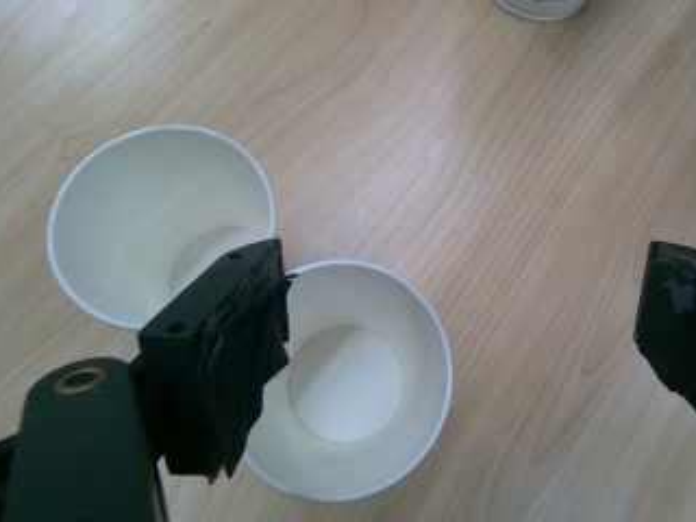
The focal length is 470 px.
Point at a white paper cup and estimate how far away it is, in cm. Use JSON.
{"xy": [164, 201], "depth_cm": 19.5}
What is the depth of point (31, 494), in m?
0.048
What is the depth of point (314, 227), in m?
0.242
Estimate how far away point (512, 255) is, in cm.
24.7
